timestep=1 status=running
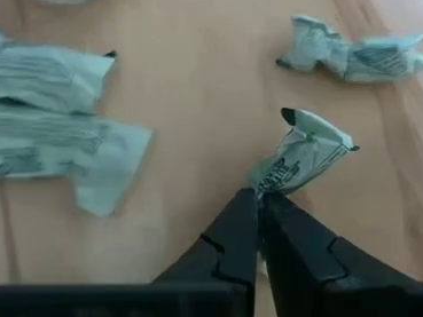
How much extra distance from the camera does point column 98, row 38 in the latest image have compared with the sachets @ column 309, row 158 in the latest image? Point column 98, row 38 in the latest image sits 2.2 cm further back.
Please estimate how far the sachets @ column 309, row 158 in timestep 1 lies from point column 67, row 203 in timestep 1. That's roughly 7.0 cm.
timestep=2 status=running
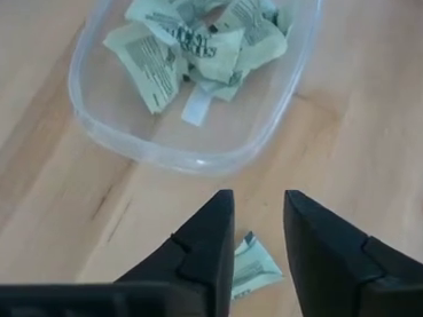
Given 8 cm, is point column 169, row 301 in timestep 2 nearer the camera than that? Yes.
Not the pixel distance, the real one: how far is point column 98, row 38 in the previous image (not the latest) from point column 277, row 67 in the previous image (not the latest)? Looks like 6.0 cm.
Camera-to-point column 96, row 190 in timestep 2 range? I'd say 19.0 cm.
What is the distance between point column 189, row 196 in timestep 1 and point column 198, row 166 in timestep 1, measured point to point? Around 0.9 cm, point to point.
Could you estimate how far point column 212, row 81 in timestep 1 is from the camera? Around 12.1 cm.
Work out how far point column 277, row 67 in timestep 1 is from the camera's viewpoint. Roughly 12.4 cm.
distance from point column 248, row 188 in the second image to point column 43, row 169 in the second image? ~10.5 cm
